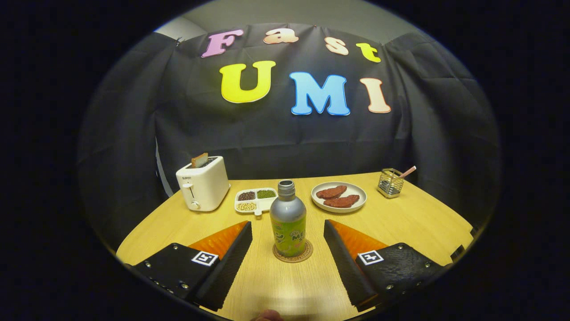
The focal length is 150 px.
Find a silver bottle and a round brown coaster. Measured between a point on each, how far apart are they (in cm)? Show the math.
Silver bottle: at (287, 218), depth ≈ 20.6 cm
Round brown coaster: at (293, 259), depth ≈ 24.7 cm
Offset in the image plane ≈ 13.5 cm
Depth offset = 24.7 − 20.6 = 4.1 cm
Straight-line distance = √(offset in the image plane² + depth offset²) = √(13.5² + 4.1²) = 14.1 cm
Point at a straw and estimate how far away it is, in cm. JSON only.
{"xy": [408, 172], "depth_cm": 39.4}
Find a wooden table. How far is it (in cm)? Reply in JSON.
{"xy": [401, 222], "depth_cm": 29.9}
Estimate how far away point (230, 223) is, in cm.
37.3
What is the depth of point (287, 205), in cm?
21.2
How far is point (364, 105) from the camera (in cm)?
69.7
